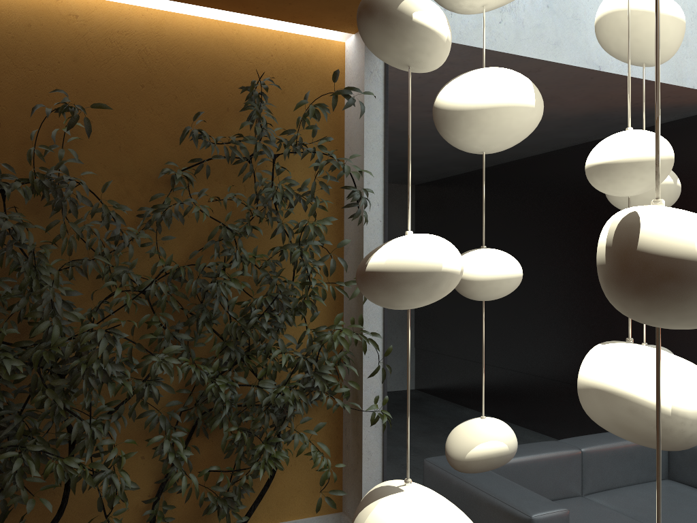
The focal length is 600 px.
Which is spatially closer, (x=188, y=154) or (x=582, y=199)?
(x=188, y=154)

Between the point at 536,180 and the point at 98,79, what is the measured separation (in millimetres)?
4914

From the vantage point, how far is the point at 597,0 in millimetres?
3815

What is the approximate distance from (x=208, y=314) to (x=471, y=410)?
5.37 m

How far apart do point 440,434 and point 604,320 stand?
206cm

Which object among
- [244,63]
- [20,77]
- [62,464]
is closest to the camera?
[62,464]

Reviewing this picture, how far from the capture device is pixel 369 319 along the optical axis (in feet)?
10.3

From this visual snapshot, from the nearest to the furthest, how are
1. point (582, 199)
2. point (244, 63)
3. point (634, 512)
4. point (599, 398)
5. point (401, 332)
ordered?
1. point (599, 398)
2. point (244, 63)
3. point (634, 512)
4. point (582, 199)
5. point (401, 332)

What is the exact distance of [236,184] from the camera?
3104 millimetres

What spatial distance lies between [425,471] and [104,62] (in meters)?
2.71

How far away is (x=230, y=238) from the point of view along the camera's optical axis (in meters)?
2.82

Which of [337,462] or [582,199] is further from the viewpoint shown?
[582,199]

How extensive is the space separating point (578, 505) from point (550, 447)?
1.15ft

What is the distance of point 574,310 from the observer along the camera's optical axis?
6.03 meters

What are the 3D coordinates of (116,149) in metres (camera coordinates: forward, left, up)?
(2.87, 1.10, 0.53)

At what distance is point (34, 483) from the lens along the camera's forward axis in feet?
8.88

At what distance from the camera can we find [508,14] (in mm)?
3524

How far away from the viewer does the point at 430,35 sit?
459 mm

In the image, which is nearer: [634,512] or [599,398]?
[599,398]

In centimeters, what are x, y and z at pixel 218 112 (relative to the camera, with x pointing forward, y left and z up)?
(307, 66, 76)

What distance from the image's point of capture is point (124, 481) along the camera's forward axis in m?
2.58

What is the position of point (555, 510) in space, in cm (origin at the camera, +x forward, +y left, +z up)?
(270, -93, -111)

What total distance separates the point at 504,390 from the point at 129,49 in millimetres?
5611
